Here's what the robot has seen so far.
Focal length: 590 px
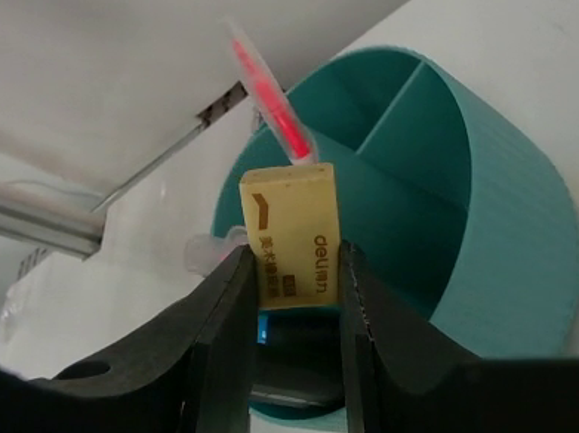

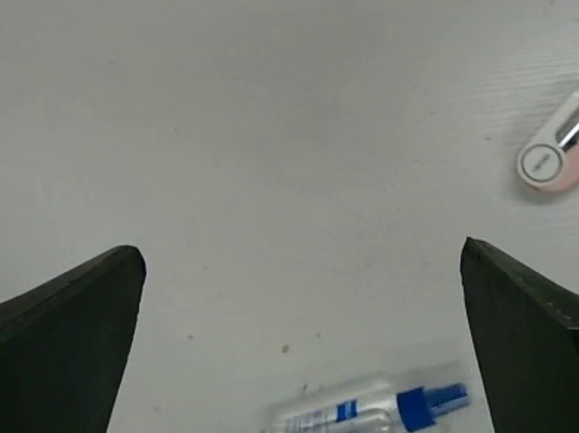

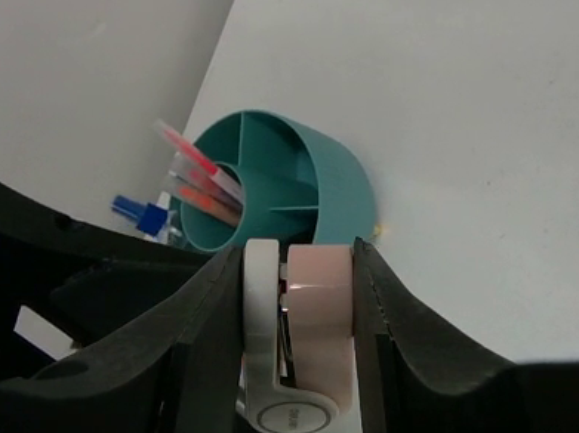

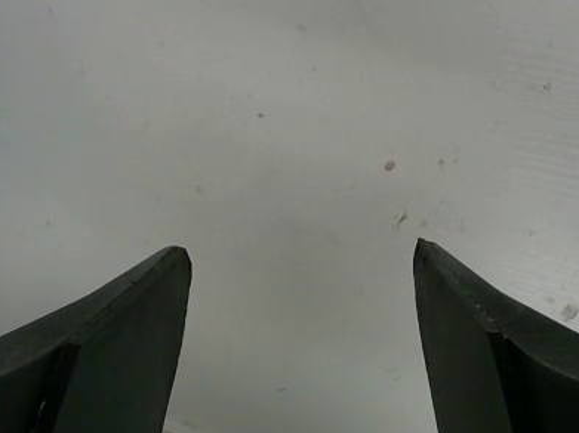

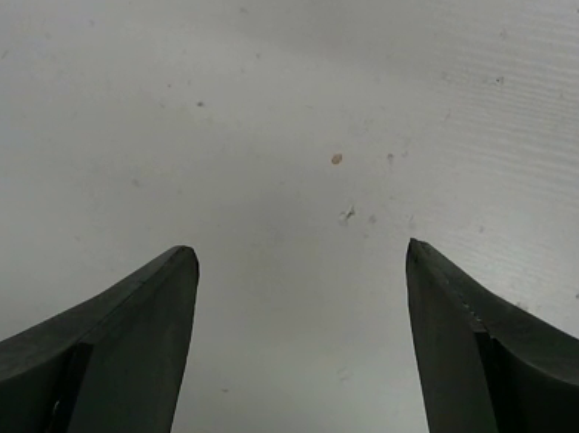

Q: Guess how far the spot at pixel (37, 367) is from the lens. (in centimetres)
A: About 7.5 cm from the camera.
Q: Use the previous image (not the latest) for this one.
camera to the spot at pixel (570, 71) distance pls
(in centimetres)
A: Somewhere near 24.0 cm.
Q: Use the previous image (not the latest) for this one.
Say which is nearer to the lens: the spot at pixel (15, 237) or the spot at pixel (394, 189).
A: the spot at pixel (394, 189)
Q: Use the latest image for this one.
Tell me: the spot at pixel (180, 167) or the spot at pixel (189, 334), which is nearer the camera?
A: the spot at pixel (189, 334)
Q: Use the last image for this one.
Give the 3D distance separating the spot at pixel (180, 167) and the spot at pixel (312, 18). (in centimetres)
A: Best guess: 9.9 cm.
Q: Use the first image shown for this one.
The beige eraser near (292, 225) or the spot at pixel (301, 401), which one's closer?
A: Looks like the beige eraser near (292, 225).
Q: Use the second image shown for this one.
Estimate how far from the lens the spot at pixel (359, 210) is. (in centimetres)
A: The camera is 37.4 cm from the spot at pixel (359, 210).
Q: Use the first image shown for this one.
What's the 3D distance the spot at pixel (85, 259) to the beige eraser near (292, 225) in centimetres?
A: approx 59.7 cm
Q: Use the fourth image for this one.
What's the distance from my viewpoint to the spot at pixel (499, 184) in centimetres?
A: Roughly 26.4 cm from the viewpoint.
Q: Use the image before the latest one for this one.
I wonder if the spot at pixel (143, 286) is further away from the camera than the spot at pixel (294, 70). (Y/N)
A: N.
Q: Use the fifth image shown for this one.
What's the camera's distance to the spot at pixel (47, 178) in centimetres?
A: 31.8 cm or so.
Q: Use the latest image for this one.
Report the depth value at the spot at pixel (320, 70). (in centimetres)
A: Depth: 25.7 cm.
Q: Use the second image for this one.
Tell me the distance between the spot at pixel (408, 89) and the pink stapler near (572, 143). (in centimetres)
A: 10.6 cm or so.
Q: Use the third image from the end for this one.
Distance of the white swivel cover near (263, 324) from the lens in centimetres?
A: Maybe 12.9 cm.
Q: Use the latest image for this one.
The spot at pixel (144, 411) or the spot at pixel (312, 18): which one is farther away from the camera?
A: The spot at pixel (312, 18) lies farther out.
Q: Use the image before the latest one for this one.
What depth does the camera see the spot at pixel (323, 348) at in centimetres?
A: Roughly 32.5 cm.
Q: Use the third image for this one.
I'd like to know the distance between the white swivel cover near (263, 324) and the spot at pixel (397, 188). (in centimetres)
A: It's about 33.4 cm.
